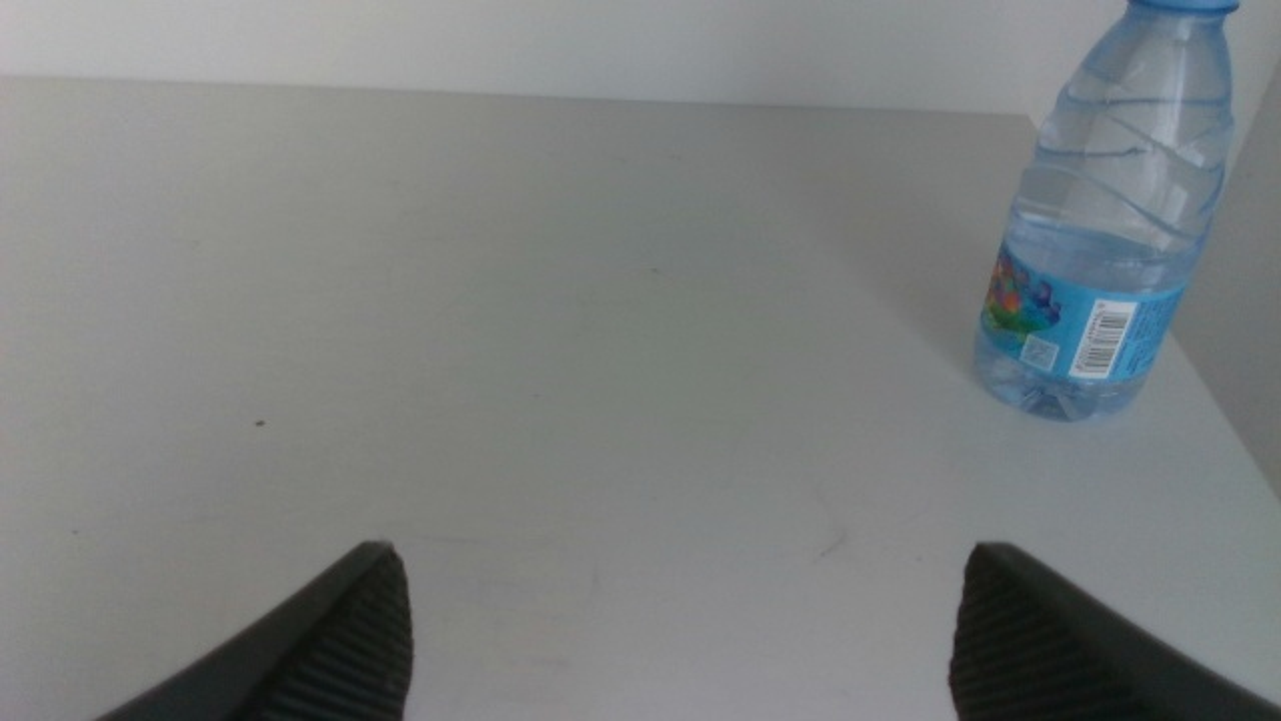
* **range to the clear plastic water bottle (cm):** 29.8
